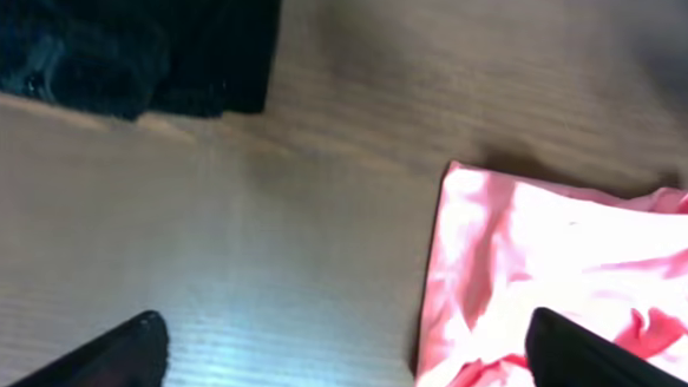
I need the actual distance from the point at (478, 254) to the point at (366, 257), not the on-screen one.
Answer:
3.2 inches
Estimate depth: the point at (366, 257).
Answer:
11.5 inches
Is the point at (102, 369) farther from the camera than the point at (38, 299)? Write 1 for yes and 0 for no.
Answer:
0
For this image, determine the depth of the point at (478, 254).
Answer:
10.6 inches
